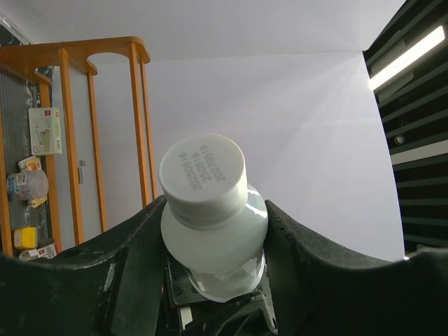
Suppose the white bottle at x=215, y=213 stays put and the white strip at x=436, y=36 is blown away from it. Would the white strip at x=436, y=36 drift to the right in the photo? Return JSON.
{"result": "yes"}
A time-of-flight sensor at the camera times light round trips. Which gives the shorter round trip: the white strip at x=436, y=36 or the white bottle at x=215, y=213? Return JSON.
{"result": "the white bottle"}
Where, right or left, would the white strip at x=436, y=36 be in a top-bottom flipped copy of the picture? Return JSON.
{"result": "right"}
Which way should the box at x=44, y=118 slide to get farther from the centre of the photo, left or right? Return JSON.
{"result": "left"}
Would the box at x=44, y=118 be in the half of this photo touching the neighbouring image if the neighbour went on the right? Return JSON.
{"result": "no"}
